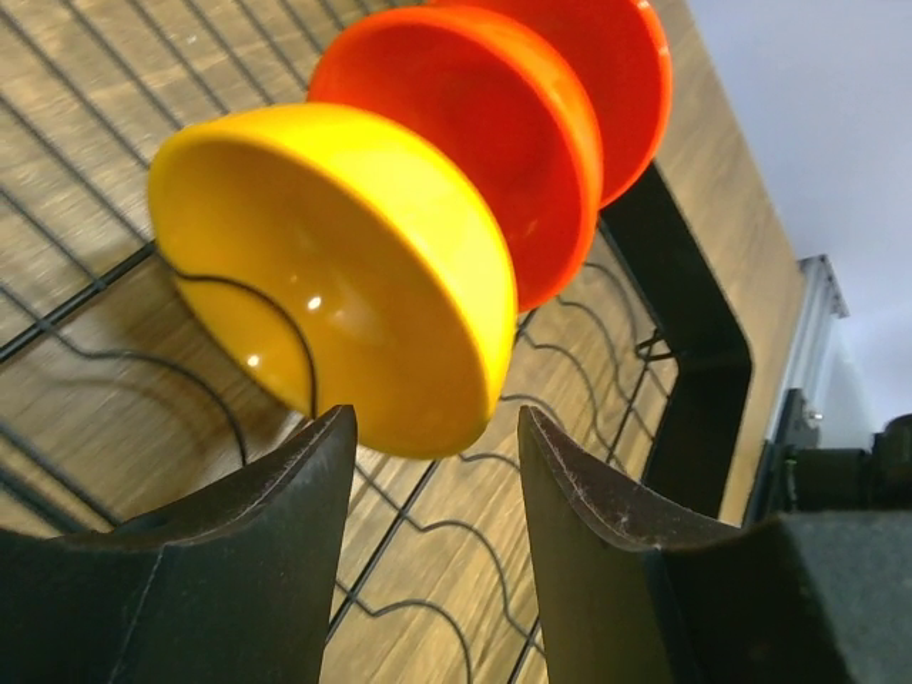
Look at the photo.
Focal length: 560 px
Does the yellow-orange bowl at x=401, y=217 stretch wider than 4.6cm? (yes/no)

Yes

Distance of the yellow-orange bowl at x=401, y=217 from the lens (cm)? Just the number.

11.8

